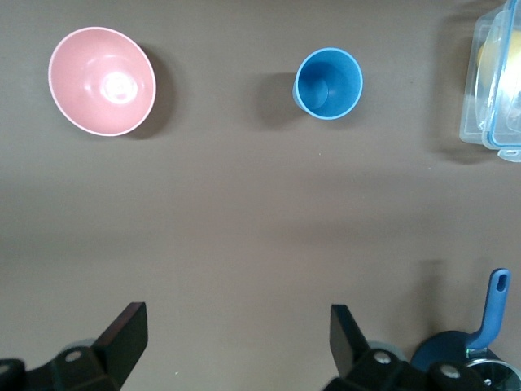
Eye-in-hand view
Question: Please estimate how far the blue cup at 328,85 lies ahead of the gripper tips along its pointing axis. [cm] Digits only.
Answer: 33.5

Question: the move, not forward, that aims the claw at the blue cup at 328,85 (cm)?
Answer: right by 11.4, then up by 19.1

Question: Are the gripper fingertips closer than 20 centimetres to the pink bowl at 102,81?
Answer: no

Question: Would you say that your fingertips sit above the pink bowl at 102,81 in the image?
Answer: no

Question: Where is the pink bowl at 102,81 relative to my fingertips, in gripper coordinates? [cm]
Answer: left by 21.8, then up by 19.2, then forward by 31.5

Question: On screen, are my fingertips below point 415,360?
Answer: no

